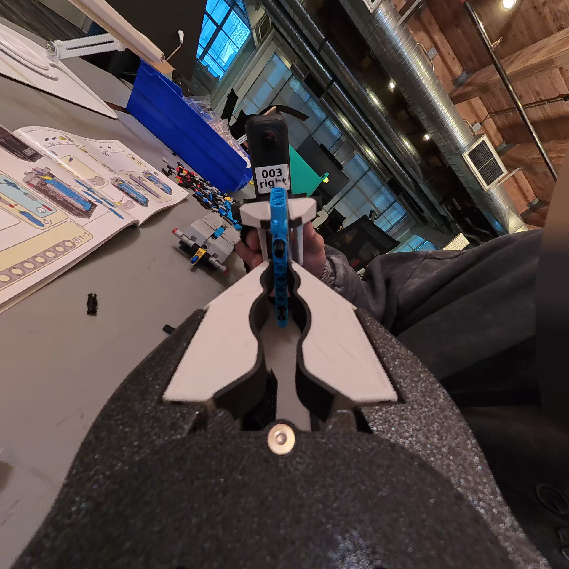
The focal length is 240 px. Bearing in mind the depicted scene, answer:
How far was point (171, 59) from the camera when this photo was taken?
0.444m

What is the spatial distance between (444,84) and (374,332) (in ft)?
16.159

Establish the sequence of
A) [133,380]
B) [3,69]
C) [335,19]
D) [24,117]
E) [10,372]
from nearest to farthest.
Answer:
[133,380] → [10,372] → [24,117] → [3,69] → [335,19]

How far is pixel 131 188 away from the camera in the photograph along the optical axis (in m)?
0.287

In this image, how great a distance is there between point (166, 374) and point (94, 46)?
0.590 metres

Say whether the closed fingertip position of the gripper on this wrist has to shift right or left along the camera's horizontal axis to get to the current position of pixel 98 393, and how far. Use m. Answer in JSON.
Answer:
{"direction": "left", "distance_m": 0.107}

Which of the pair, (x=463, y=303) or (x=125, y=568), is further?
(x=463, y=303)

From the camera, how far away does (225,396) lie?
6.4 centimetres

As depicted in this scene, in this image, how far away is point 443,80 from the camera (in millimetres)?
3385

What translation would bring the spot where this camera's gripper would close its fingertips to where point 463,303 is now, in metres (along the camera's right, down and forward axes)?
(0.245, 0.041, 0.175)

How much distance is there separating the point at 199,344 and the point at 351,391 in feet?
0.161

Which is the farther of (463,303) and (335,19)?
(335,19)

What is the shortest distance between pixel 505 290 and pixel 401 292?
0.127 meters

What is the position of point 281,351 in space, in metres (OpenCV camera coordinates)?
(-0.004, 0.085, 0.305)

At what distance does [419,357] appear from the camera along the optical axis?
13.06 inches

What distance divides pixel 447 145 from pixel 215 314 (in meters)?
4.606

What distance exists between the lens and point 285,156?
27.0 cm

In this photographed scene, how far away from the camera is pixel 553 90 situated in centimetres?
265.0

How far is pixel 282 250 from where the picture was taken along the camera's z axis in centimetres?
12.2

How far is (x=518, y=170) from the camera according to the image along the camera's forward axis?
3641 mm

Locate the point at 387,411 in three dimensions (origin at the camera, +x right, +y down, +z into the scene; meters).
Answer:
(0.026, 0.032, 0.061)

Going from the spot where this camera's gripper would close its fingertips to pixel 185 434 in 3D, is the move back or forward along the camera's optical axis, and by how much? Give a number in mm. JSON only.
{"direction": "back", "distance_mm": 97}

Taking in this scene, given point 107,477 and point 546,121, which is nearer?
point 107,477

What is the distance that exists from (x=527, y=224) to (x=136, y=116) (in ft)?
18.406

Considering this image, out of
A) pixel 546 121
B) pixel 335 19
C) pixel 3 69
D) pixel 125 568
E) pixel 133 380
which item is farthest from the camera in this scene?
pixel 335 19

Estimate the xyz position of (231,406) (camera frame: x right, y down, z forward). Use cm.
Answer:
(-1.5, 3.4, 6.7)

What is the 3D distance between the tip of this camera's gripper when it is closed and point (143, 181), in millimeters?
311
